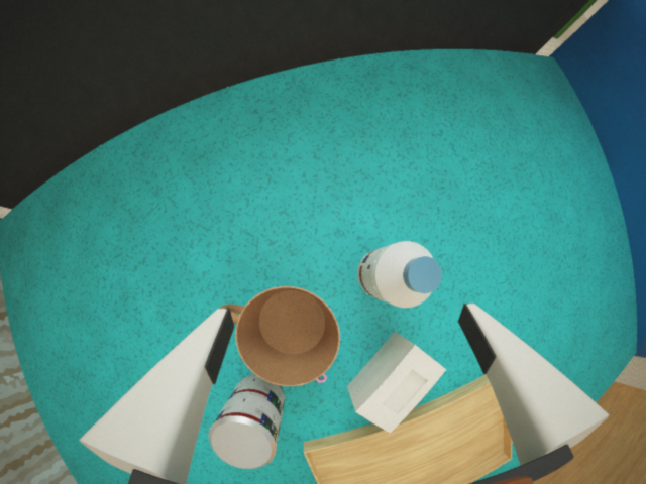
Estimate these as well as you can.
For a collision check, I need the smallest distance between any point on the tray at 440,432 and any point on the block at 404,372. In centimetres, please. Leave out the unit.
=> 2.8
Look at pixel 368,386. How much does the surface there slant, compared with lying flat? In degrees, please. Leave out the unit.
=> 90
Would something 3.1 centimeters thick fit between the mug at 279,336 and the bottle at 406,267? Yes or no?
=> yes
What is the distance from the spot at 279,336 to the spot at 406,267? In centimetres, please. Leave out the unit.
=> 18.9
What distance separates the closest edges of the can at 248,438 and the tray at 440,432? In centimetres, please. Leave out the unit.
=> 6.2
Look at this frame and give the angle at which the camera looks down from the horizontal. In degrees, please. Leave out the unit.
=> 83
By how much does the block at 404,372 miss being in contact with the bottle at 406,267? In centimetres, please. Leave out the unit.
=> 4.7
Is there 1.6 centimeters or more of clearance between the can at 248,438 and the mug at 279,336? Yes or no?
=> yes
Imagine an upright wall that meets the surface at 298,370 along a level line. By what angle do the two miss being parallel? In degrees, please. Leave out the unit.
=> 6
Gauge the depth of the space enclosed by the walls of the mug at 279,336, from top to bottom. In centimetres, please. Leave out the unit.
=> 8.0
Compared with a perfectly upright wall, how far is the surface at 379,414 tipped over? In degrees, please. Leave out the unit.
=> 90
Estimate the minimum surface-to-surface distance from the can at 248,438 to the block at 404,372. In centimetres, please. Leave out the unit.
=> 8.2
